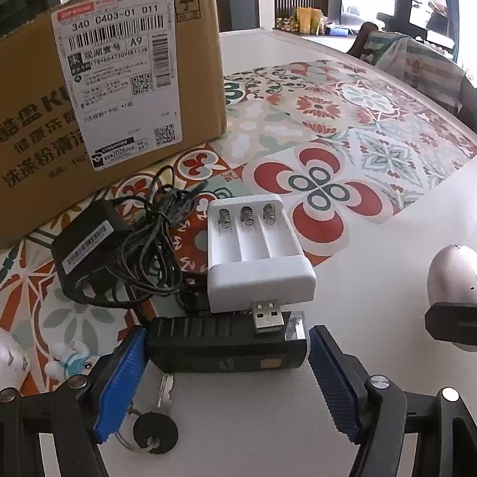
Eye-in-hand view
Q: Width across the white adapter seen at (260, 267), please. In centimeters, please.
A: 4.7 centimeters
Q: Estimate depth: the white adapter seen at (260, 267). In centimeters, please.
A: 11.3 centimeters
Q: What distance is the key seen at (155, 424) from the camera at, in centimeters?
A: 10.9 centimeters
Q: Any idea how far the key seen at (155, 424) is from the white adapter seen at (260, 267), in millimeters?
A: 91 millimeters
